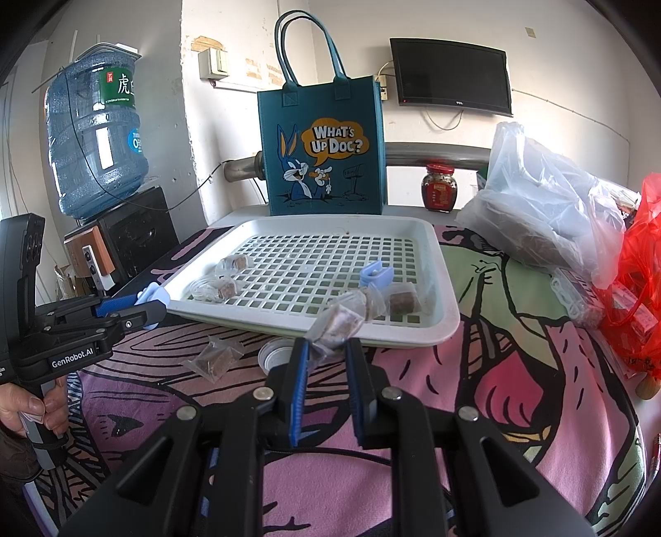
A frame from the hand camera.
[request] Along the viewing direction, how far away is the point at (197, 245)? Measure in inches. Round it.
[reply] about 18 inches
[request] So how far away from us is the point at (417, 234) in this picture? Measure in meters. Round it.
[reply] about 0.35 meters
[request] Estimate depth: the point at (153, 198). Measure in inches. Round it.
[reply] about 19 inches
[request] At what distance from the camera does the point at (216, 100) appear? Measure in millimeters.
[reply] about 516 millimeters
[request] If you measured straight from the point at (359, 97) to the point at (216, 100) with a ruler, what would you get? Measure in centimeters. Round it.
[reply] about 41 centimeters
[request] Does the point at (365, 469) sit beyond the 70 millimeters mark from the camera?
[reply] yes
